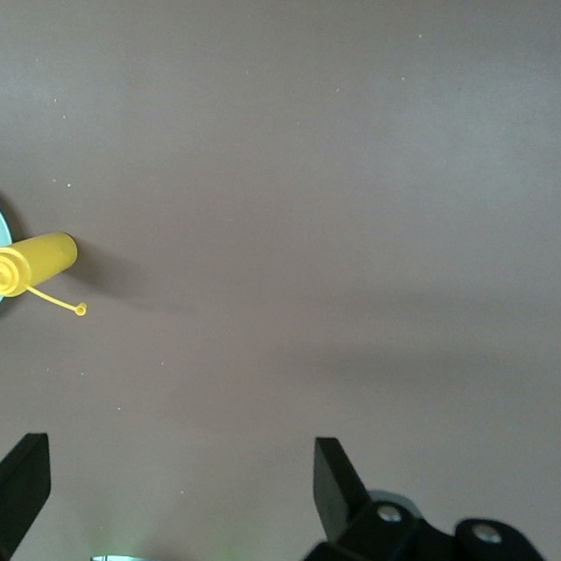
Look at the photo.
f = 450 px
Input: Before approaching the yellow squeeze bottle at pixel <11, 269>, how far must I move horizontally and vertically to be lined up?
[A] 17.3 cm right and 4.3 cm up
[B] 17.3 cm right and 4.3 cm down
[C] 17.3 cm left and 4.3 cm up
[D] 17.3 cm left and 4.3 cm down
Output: [C] 17.3 cm left and 4.3 cm up
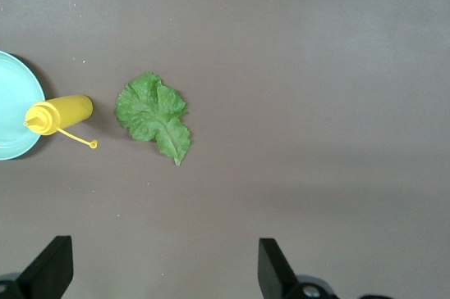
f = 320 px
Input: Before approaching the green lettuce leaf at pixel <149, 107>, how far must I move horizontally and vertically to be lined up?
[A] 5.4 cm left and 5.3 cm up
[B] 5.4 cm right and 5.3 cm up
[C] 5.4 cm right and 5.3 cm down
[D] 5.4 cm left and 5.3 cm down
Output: [A] 5.4 cm left and 5.3 cm up
